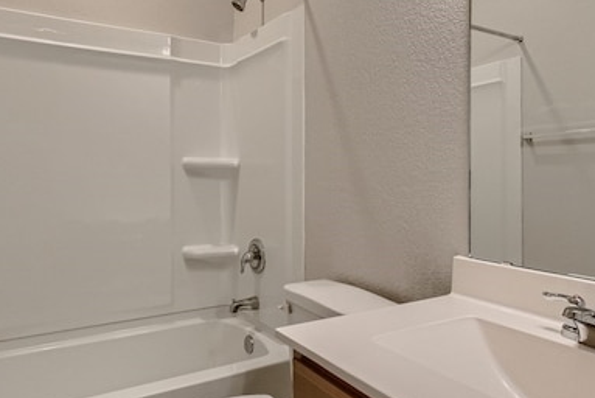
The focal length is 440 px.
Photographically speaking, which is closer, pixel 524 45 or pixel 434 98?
pixel 524 45

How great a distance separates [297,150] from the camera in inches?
72.6

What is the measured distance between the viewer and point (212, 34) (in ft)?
8.02

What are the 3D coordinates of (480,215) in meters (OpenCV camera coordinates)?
(0.48, 0.04, 1.13)

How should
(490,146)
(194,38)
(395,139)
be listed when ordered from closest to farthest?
1. (490,146)
2. (395,139)
3. (194,38)

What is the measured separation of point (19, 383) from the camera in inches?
72.3

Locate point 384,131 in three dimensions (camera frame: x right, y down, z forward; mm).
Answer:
(283, -222, 1404)

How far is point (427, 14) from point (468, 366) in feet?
3.05

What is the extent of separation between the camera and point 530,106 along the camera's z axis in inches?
40.5

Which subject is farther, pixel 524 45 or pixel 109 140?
pixel 109 140

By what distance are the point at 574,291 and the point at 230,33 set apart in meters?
2.20

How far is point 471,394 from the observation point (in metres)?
0.61

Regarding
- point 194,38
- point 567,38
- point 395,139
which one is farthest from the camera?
point 194,38

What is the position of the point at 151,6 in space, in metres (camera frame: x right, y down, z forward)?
(-0.77, -1.02, 2.27)

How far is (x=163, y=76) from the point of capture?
2.21 metres

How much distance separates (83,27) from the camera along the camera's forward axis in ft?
6.60

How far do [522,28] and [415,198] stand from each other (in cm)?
53

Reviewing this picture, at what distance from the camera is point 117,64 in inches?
82.4

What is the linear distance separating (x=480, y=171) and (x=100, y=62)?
178 centimetres

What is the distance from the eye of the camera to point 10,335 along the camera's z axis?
1.91 metres

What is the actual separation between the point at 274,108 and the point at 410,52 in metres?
0.83

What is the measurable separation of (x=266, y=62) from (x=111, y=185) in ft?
3.10

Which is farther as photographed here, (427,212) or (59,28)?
(59,28)
